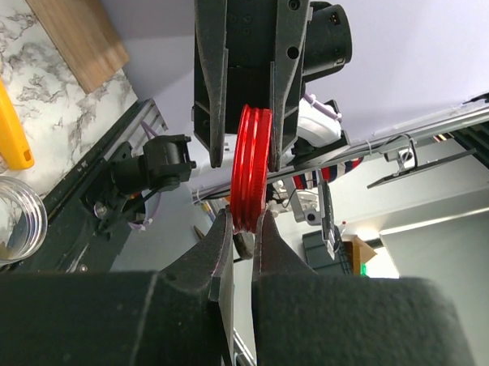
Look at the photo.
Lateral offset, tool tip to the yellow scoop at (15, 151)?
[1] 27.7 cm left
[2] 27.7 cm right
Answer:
[1] 27.7 cm left
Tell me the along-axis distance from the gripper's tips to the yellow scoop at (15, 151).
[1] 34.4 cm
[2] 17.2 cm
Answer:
[2] 17.2 cm
